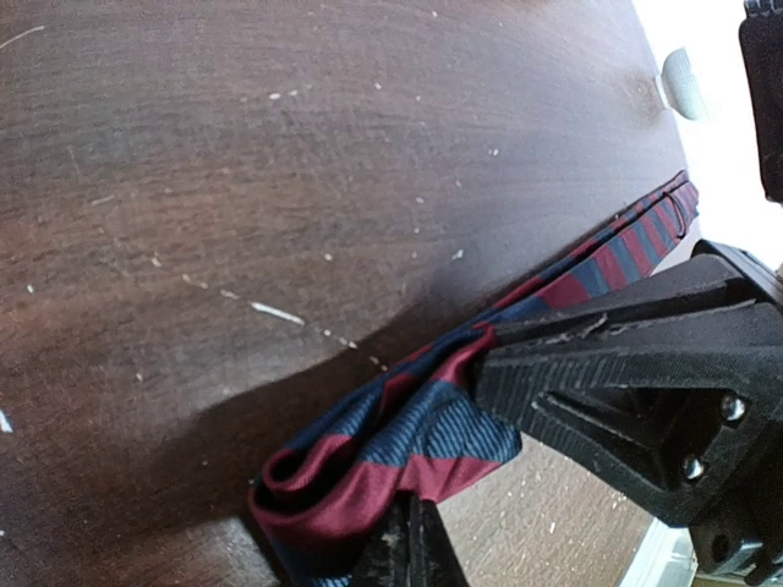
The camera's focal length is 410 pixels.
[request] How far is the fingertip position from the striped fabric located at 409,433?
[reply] About 26 mm straight-line.
